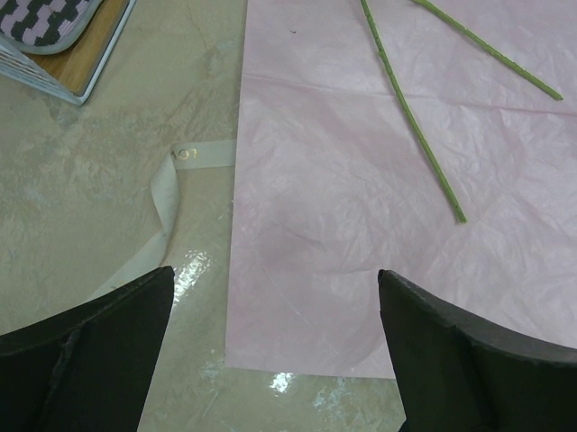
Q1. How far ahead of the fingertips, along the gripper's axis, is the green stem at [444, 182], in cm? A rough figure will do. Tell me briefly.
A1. Roughly 17 cm.

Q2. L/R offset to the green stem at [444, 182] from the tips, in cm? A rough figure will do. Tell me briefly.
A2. My estimate is 16 cm to the right.

